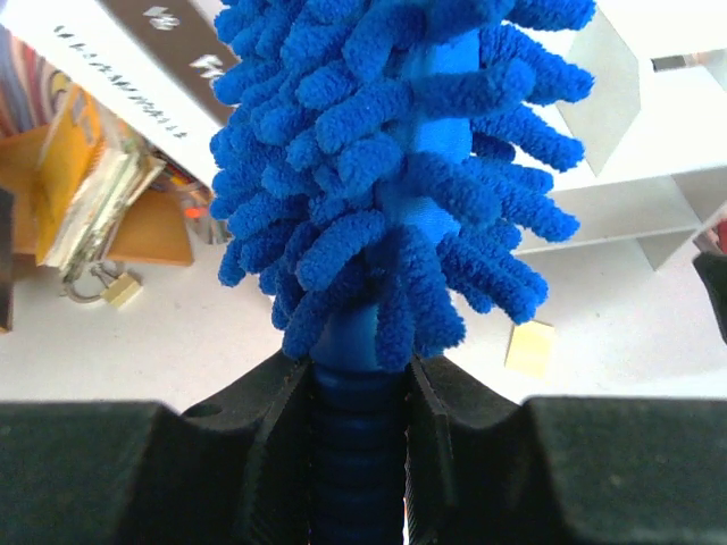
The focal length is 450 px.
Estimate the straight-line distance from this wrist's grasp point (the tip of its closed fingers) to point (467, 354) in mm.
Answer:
511

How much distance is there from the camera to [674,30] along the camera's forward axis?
472 mm

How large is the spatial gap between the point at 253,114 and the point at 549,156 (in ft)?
0.21

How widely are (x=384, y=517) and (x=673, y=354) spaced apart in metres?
0.66

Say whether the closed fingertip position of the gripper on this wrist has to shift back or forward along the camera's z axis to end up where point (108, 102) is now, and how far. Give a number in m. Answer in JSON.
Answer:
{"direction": "forward", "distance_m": 0.115}

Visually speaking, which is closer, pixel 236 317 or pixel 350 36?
pixel 350 36

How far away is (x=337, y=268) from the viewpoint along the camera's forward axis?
0.09 meters

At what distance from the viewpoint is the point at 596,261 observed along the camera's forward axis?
2.263 feet

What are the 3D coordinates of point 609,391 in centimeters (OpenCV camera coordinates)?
(32.9, 15.9, 59.2)

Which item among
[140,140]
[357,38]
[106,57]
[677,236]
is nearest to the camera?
[357,38]

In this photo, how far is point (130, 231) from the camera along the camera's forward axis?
2.206 ft

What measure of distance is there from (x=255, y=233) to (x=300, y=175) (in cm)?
2.0

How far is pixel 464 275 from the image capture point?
9.4cm

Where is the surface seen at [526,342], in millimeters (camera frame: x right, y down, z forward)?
(229, 99, 626)

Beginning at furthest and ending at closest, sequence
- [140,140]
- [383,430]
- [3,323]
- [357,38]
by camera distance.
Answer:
1. [3,323]
2. [140,140]
3. [383,430]
4. [357,38]

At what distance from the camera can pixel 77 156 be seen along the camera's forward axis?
52.1 cm

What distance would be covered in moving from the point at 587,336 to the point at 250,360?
483mm

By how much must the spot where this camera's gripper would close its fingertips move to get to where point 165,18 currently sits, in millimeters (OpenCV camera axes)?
(-102, -150, 81)

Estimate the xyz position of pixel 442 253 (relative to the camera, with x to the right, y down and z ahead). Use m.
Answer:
(0.017, -0.004, 0.095)

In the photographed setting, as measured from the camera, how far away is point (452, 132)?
0.302 ft

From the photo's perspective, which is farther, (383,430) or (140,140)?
(140,140)

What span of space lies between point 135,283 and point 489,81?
0.73m

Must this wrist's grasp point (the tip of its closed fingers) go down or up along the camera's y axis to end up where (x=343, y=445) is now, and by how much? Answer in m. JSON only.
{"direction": "down", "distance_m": 0.022}

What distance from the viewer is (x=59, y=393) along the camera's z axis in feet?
2.08

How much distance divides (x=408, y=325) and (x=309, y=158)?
3.9 cm

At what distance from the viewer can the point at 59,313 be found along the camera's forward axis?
0.70 metres

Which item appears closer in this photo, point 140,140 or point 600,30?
point 600,30
